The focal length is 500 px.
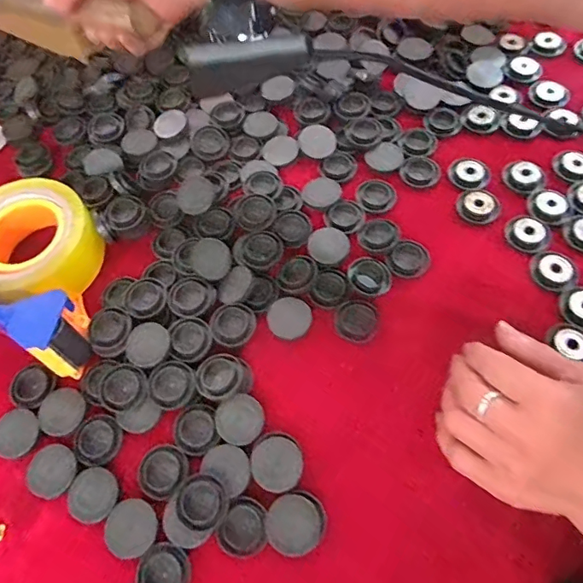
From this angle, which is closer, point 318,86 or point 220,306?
point 220,306

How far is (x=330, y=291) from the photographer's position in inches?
15.01

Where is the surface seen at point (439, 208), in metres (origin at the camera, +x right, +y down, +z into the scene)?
(0.122, -0.069, 0.414)

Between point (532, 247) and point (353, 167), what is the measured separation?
0.157m

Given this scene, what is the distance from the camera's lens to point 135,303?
1.240 ft

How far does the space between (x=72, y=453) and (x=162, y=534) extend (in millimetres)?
83

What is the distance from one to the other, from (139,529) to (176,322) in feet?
0.451

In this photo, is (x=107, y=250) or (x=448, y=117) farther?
(x=448, y=117)

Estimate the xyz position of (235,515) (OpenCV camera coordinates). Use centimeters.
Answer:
(-3.5, 13.9, 31.6)

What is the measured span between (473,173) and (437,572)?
298 millimetres

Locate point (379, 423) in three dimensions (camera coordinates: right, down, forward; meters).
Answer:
(0.059, 0.089, 0.344)

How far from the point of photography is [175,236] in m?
0.411

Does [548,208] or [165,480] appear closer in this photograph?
[165,480]

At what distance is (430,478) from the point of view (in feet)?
1.078

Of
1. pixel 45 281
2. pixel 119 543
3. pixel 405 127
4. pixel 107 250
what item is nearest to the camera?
pixel 119 543

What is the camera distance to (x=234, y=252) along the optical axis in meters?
0.395

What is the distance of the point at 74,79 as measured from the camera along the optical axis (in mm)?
495

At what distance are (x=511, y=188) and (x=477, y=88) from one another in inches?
4.63

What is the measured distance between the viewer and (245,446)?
33.4 centimetres

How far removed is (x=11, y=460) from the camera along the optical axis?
1.122 ft

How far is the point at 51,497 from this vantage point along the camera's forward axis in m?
0.328

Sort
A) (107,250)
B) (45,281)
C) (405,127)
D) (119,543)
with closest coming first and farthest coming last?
1. (119,543)
2. (45,281)
3. (107,250)
4. (405,127)

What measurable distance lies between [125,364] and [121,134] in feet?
0.756
